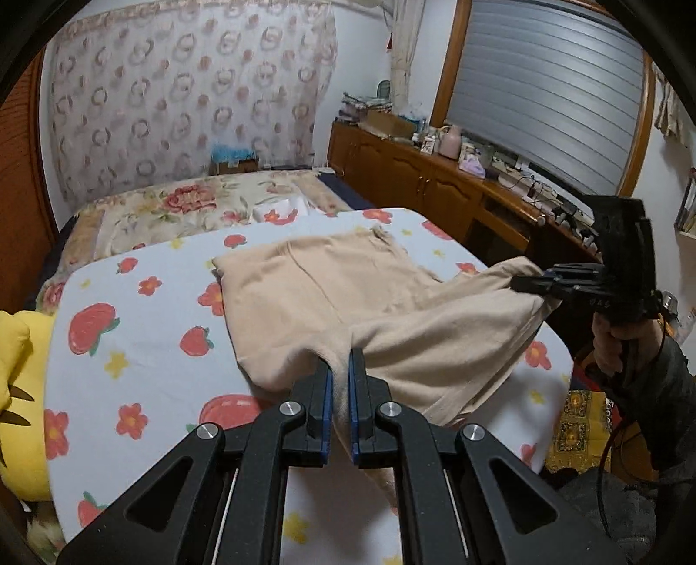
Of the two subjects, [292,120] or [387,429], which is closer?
[387,429]

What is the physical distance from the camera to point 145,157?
1.321 m

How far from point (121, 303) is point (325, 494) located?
0.281 metres

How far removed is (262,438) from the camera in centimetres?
6.3

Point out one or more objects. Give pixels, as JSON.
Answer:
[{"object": "beige garment", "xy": [348, 300]}]

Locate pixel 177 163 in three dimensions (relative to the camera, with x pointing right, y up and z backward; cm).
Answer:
(-117.0, 92.9, -150.2)

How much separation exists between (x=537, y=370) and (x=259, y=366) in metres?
0.322

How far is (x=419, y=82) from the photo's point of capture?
155.2cm

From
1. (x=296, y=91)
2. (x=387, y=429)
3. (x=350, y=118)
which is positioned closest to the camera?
(x=387, y=429)

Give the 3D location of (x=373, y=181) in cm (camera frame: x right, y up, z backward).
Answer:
(23.2, 79.1, -178.9)

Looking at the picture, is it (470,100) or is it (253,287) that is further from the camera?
(470,100)

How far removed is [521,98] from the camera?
103.8 cm

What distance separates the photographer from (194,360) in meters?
0.206

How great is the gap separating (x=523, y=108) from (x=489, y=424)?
182.2 centimetres

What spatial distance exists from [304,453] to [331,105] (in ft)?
7.725

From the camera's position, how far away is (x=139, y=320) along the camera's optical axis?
22.0cm

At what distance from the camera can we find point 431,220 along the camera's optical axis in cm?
147.8

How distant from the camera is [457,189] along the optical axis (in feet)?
4.160
